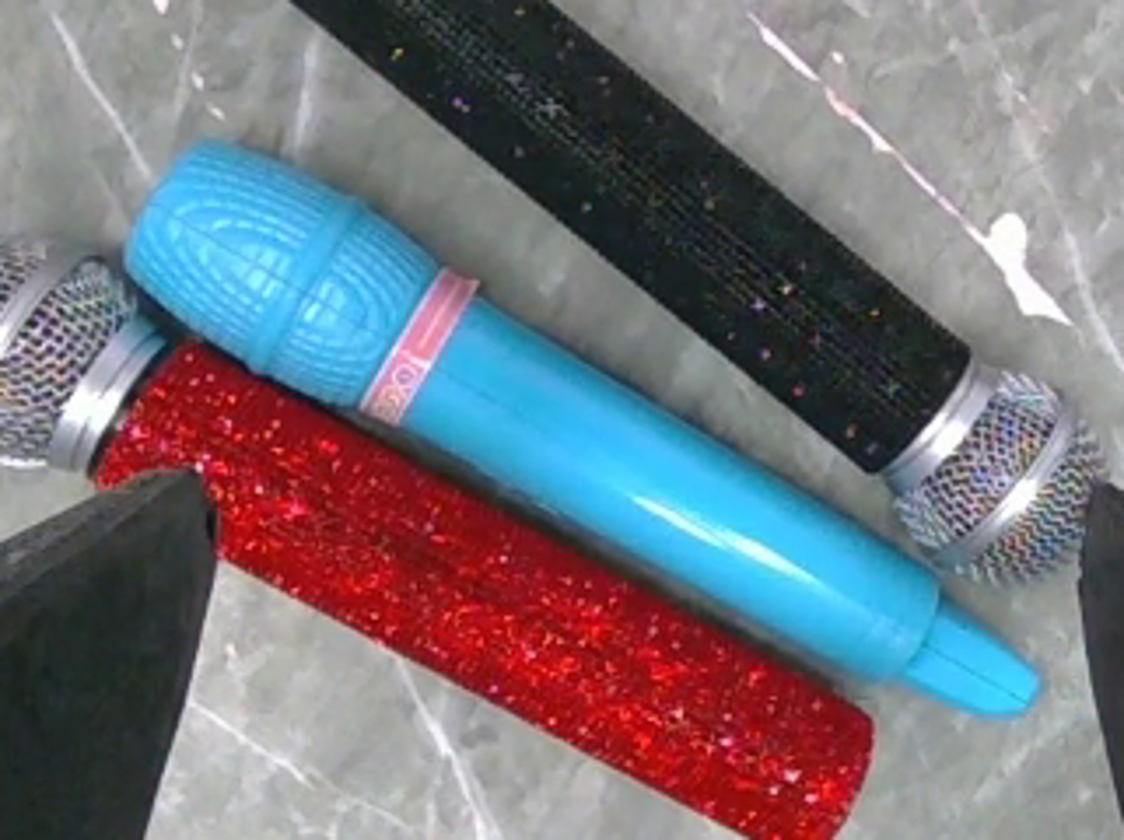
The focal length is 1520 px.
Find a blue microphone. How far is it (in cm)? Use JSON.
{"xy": [267, 260], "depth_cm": 32.6}
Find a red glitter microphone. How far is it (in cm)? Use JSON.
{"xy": [43, 372], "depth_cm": 31.5}
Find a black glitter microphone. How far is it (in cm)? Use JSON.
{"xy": [971, 435], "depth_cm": 34.4}
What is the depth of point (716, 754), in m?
0.338
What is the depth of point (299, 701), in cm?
36.1
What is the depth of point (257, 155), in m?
0.338
